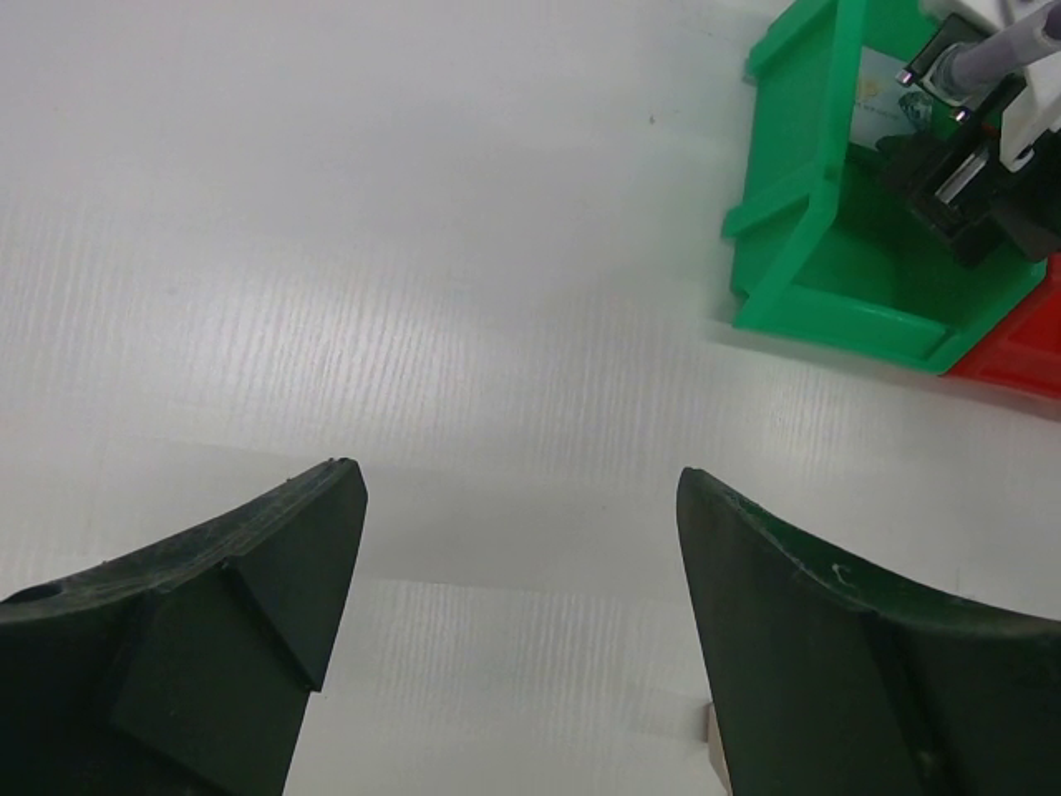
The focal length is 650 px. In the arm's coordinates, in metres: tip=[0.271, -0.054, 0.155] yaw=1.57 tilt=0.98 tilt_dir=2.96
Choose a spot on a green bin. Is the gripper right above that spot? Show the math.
Green bin: pixel (838, 269)
Where the gripper would land: (445, 461)
Offset right in the picture ≈ 0.207 m
Offset up in the picture ≈ 0.103 m
Picture right, in the arm's axes = (cos(yaw), sin(yaw)) = (cos(1.57), sin(1.57)) = (0.001, 1.000)
Picture up, in the arm's axes = (-sin(yaw), cos(yaw)) = (-1.000, 0.001)
Move = offset right * picture right + offset up * picture up = 0.207 * (0.001, 1.000) + 0.103 * (-1.000, 0.001) = (-0.103, 0.207) m
New position = tip + move = (0.271, -0.054) + (-0.103, 0.207) = (0.168, 0.153) m
Length of the move = sqrt((-0.103)^2 + 0.207^2) = 0.231 m
Lined up (within 0.02 m)? 0.231 >= 0.02, so no
